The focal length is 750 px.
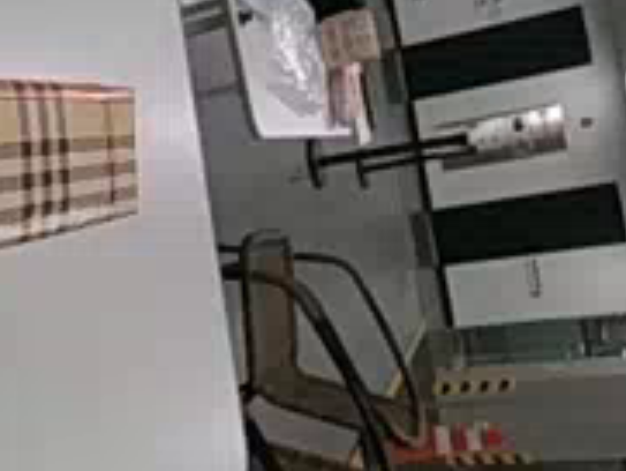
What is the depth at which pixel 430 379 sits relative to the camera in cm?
810.0

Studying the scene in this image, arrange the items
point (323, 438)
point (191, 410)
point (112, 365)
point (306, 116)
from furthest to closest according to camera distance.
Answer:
point (323, 438) > point (306, 116) > point (191, 410) > point (112, 365)

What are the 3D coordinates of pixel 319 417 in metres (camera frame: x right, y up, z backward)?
(0.007, -0.424, -1.840)

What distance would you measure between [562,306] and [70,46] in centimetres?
1010.9

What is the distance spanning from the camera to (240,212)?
328.1 centimetres

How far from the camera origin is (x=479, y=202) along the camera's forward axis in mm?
10135

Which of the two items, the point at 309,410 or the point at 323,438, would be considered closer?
the point at 309,410

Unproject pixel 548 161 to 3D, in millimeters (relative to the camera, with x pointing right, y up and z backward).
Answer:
(2857, 953, -9916)

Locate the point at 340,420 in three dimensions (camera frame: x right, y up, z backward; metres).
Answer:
(0.054, -0.428, -1.829)

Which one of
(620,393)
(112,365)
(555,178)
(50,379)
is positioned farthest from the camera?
(555,178)

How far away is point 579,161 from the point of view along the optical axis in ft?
32.275

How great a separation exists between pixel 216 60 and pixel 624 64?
25.231 ft

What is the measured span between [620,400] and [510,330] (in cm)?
246.3

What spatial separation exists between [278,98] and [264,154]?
8.315ft

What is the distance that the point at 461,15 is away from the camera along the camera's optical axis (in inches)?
389.96

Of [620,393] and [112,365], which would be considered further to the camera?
[620,393]

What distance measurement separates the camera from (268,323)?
1882mm

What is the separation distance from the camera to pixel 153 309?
18.77 inches

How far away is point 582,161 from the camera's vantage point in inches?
386.57

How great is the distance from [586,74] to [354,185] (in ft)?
16.356

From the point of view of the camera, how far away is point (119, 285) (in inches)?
17.24

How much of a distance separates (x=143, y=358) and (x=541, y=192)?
995.7 centimetres

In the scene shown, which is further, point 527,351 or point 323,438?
point 527,351
